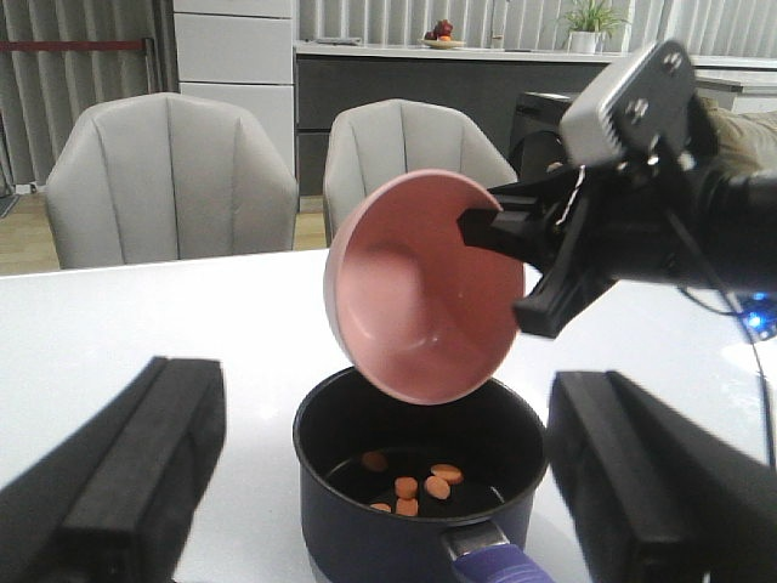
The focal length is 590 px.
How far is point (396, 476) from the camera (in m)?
0.47
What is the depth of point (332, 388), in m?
0.45
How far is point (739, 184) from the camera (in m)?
0.27
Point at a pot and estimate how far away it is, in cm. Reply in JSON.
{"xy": [489, 434], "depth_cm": 45.1}
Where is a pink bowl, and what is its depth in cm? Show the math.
Location: (419, 303)
Endpoints: (383, 185), (464, 394)
Size in the image = sqrt((464 - 383)**2 + (394 - 185)**2) = 224 px
Physical size ~ 12.9 cm
Distance = focal length * physical size / size in the image = 590 * 12.9 / 224 = 34.0 cm
